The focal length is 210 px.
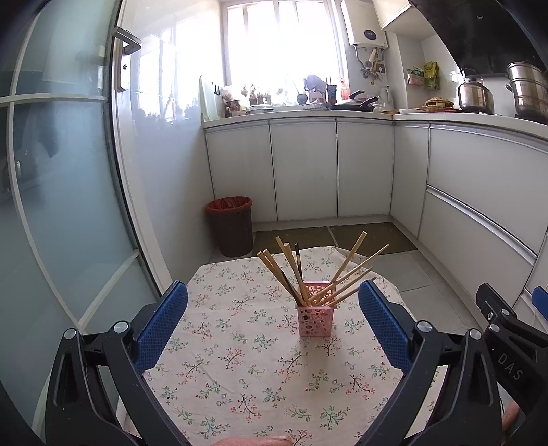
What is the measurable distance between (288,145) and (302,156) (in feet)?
0.357

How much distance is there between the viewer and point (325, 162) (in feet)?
4.029

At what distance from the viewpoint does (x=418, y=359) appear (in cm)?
4.7

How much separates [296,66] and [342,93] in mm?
476

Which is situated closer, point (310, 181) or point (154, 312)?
point (154, 312)

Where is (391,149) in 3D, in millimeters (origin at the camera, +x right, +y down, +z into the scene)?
(759, -485, 1159)

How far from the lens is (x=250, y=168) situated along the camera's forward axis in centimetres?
125.7

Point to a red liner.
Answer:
[234, 203]

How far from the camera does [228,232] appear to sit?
1.123 m

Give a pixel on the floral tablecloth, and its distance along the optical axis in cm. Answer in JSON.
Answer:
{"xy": [240, 364], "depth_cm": 34.9}

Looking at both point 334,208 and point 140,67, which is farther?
point 334,208

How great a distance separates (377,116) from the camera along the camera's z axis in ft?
3.515

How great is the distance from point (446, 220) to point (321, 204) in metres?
0.792

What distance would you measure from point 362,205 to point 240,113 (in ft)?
3.838

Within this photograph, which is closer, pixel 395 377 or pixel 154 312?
pixel 154 312

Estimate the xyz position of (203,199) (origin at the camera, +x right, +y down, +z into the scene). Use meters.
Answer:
(-0.404, -0.143, 1.154)

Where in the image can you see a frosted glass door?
(69,192)

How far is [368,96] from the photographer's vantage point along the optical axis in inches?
49.13

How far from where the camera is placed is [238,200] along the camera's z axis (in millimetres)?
1266

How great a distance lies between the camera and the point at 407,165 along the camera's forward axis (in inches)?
40.92

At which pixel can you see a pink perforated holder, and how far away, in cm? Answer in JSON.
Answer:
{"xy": [314, 309], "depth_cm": 35.6}
